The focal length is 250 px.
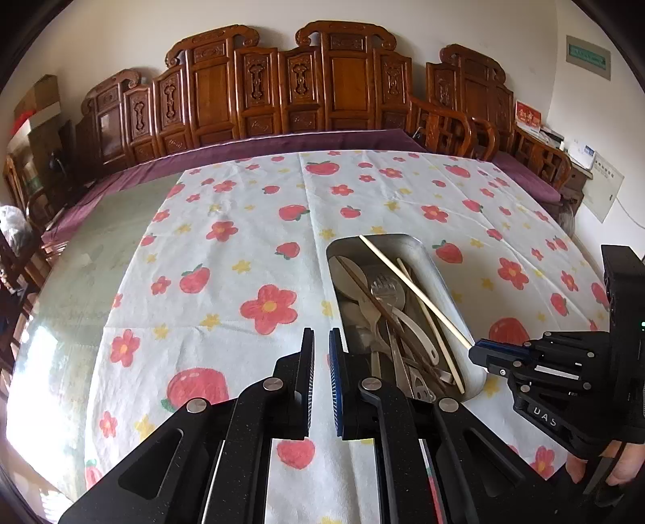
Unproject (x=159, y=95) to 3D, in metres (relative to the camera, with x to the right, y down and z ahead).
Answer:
(-0.876, -0.964, 0.854)

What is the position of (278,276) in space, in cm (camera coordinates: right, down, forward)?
(-5.7, 0.3, 32.2)

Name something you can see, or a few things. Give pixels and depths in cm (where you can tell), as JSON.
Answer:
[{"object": "metal tray", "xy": [437, 287], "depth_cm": 25.5}, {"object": "fork", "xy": [383, 286], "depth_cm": 28.7}, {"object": "flowered cloth", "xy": [242, 282], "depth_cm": 31.6}, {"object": "glass-topped table", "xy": [89, 258]}]

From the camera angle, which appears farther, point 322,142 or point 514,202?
point 322,142

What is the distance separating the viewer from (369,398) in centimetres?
7.4

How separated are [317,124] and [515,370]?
4.217ft

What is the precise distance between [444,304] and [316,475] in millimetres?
214

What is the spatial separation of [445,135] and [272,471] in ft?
3.769

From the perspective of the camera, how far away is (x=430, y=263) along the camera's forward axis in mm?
268

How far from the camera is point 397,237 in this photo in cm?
29.6

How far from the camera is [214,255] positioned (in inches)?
13.78

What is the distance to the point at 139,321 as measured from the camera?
27.0 centimetres

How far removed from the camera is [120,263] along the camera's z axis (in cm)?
34.6

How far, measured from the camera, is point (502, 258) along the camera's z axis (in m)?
0.346

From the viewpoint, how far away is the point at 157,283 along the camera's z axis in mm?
315

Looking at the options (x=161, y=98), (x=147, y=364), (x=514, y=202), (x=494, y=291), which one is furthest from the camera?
(x=161, y=98)

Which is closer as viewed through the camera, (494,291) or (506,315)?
(506,315)

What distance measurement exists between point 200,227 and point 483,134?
1.165 metres
